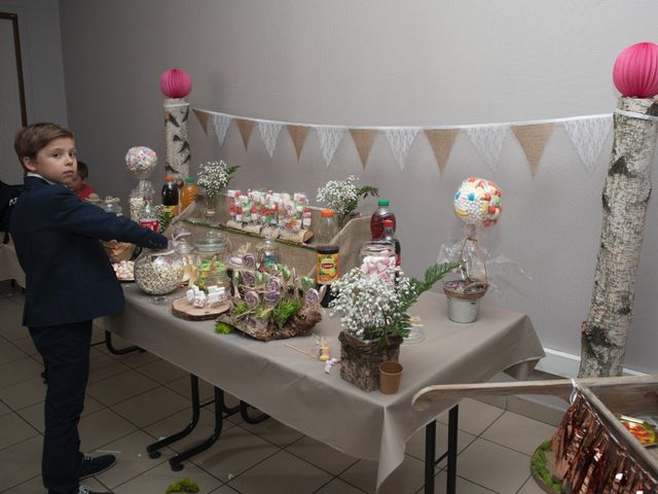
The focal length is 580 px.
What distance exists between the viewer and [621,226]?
2121 millimetres

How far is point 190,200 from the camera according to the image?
11.4ft

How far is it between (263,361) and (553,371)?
5.32ft

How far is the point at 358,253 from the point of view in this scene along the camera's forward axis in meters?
2.60

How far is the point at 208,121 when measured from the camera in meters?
3.97

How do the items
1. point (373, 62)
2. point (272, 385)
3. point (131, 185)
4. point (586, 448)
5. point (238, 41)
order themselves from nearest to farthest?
point (586, 448)
point (272, 385)
point (373, 62)
point (238, 41)
point (131, 185)

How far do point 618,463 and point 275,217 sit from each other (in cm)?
201

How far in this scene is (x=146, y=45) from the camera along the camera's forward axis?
4598mm

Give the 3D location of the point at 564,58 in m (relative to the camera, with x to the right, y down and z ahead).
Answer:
(1.00, -0.80, 2.47)

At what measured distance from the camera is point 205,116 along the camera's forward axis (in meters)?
3.95

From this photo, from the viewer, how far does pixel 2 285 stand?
4957 mm

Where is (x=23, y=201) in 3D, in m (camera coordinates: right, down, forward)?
(-1.06, -0.16, 2.02)

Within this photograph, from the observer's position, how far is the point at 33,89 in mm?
5641

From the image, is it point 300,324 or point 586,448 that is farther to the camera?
point 300,324

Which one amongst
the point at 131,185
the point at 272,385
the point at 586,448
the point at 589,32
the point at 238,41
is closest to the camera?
the point at 586,448

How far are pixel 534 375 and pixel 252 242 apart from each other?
1.55 metres

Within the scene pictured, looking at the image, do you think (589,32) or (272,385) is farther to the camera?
(589,32)

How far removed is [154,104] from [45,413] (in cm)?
308

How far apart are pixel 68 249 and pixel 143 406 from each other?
1308 millimetres

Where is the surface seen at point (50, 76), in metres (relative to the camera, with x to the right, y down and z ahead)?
(-2.73, -1.67, 5.70)

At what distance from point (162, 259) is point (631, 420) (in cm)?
177

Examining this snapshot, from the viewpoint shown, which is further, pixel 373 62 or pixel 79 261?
pixel 373 62

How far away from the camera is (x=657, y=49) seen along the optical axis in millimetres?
1899
